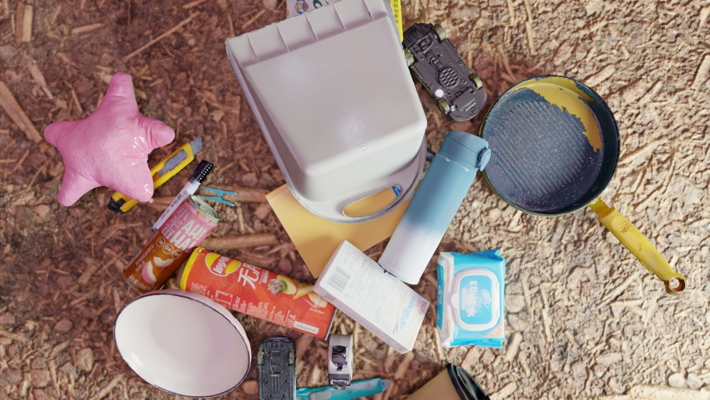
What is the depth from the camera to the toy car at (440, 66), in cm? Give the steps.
Edges: (410, 27), (476, 116)
Actual size parallel to the image plane: about 15.7 cm
Size in the image = sqrt((476 - 410)^2 + (116 - 27)^2) = 111 px
Focal length: about 510 px
Distance = focal length * actual size / size in the image = 510 * 15.7 / 111 = 72.1 cm
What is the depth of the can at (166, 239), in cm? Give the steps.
Edges: (208, 204), (133, 288)
Actual size parallel to the image plane: about 16.1 cm
Size in the image = sqrt((208 - 133)^2 + (288 - 204)^2) = 113 px
Distance = focal length * actual size / size in the image = 510 * 16.1 / 113 = 72.7 cm
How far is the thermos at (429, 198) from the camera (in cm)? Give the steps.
Edges: (473, 135), (397, 277)
Actual size parallel to the image plane: about 22.3 cm
Size in the image = sqrt((473 - 397)^2 + (277 - 135)^2) = 161 px
Distance = focal length * actual size / size in the image = 510 * 22.3 / 161 = 70.6 cm
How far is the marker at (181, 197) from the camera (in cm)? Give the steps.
Edges: (207, 161), (153, 233)
Actual size parallel to the image plane: about 13.1 cm
Size in the image = sqrt((207 - 153)^2 + (233 - 161)^2) = 90 px
Distance = focal length * actual size / size in the image = 510 * 13.1 / 90 = 74.2 cm
